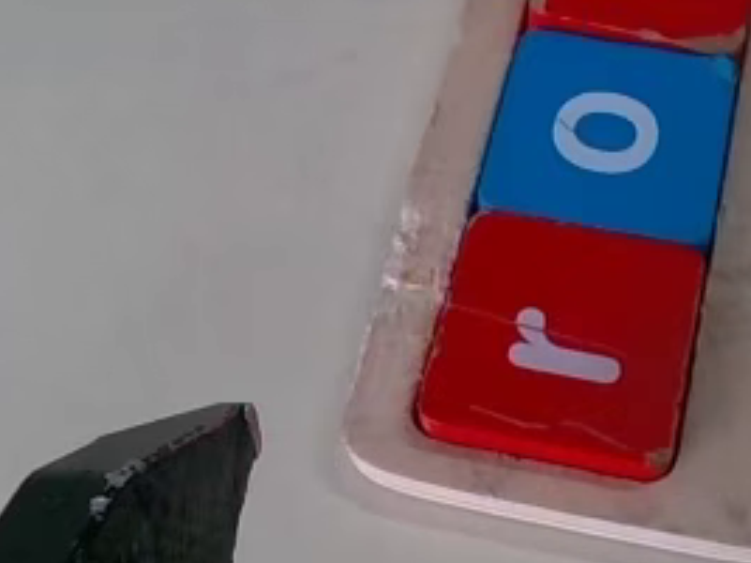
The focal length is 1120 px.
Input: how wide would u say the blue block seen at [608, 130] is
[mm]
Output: 30mm
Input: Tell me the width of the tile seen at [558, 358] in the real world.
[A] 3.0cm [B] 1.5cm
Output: A
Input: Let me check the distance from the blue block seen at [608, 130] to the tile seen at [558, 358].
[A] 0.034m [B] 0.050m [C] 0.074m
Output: A
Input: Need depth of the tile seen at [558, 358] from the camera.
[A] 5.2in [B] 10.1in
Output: A
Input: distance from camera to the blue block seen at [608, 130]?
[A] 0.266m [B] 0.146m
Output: B
